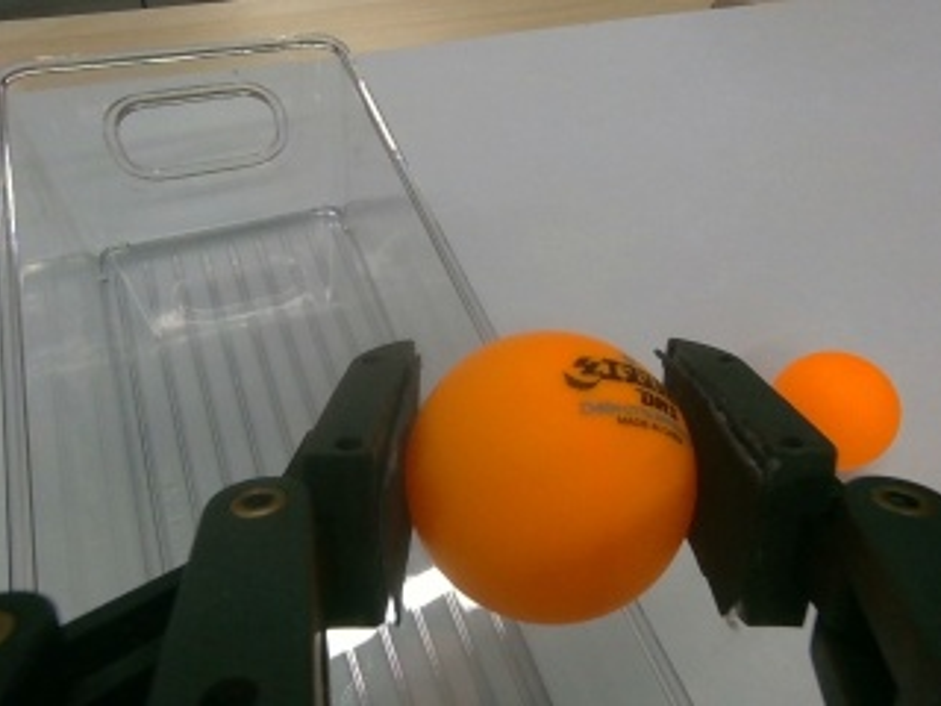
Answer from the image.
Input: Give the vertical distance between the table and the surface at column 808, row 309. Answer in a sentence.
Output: Its height is 0.0 cm.
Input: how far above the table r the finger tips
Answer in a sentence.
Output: The tips are 9.7 cm up.
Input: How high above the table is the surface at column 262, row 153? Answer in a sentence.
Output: Its height is 3.0 cm.
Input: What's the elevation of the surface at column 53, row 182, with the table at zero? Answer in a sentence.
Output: Its height is 3.7 cm.
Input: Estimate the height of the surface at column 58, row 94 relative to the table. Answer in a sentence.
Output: Its height is 6.6 cm.
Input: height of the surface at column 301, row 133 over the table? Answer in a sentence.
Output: Its height is 3.5 cm.
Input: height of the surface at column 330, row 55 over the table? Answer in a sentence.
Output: Its height is 6.9 cm.
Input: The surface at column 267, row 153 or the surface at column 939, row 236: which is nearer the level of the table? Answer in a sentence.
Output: The surface at column 939, row 236 is lower.
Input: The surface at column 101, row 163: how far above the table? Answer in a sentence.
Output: Its height is 3.9 cm.
